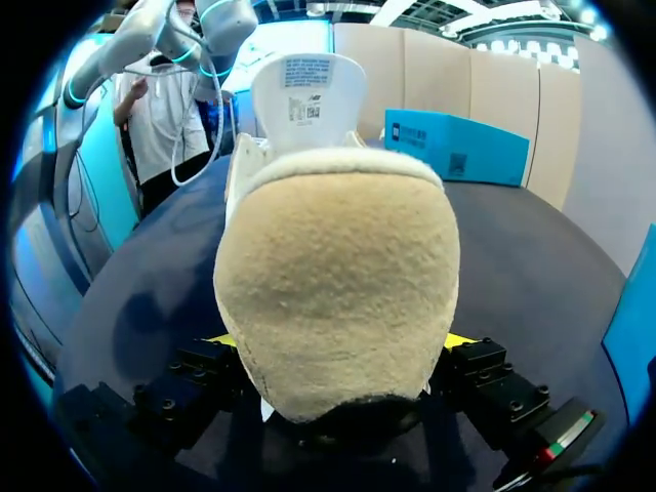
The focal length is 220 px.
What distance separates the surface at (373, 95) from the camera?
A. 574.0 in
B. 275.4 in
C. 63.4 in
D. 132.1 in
C
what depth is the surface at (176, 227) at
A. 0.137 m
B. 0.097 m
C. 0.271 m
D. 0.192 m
C
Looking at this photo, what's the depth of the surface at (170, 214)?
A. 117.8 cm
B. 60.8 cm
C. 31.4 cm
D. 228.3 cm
C
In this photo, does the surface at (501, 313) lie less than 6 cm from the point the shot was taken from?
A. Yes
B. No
B
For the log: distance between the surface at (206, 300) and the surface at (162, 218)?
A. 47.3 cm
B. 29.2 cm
B
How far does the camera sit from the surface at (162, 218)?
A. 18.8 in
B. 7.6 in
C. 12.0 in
C
